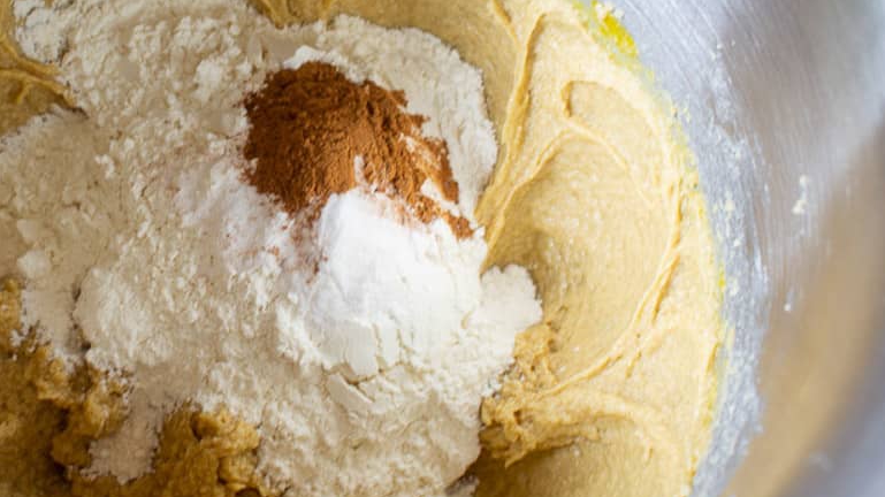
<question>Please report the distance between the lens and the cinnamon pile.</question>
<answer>0.245 m</answer>
